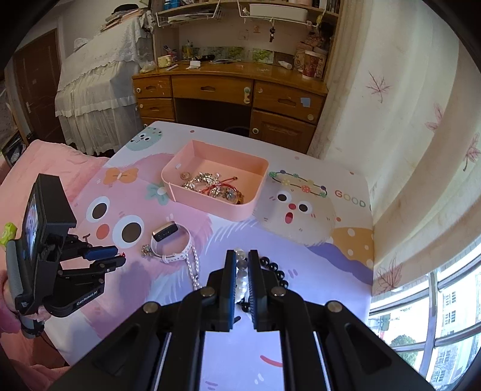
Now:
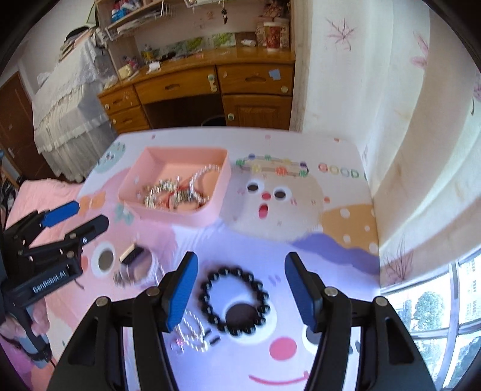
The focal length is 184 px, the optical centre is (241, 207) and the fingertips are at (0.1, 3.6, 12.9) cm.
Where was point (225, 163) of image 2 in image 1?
[265, 173]
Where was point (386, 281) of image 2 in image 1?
[377, 290]
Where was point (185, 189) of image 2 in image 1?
[225, 186]
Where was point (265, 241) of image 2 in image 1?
[288, 241]
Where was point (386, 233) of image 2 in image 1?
[382, 252]
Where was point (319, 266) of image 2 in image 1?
[327, 269]
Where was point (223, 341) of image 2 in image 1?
[244, 321]
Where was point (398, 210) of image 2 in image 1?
[394, 234]
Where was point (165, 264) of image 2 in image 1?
[198, 245]
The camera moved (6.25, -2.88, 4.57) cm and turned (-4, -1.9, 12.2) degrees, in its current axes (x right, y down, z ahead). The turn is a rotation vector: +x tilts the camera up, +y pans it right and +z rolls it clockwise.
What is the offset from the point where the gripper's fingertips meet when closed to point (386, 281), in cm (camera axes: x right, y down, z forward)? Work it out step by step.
Match in image 1: (377, 290)
Lens distortion: too large to triangulate
Depth by eye: about 17.6 cm
Right of the camera: about 19.7 cm
Down from the camera: about 10.1 cm
From the fingertips = (right, down, depth) - fingertips = (19.7, 10.1, 17.6) - (0.1, 3.6, 12.9) = (19.6, 6.5, 4.7) cm
Would closing now pinch that exact spot? no
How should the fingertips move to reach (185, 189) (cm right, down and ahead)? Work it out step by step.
Match in image 1: (225, 186)
Lens distortion: small
Without the rotation = (225, 186) rotated by (4, 1.9, -12.2) degrees = (225, 176)
Parallax in x = 225 - 185 = 40 px
Pixels from centre = 225 - 241 = -16 px
Depth = (focal length * move right - pixels from centre * move ahead) / parallax = (184 * 6.25 - (-16) * 4.57) / 40 = (1150 - (-73.12)) / 40 = 1223.12 / 40 = 30.6 cm
Right of the camera: about -9.5 cm
Down from the camera: about -3.1 cm
From the fingertips = (right, down, depth) - fingertips = (-9.5, -3.1, 30.6) - (0.1, 3.6, 12.9) = (-9.6, -6.7, 17.7) cm
Would closing now pinch that exact spot? no
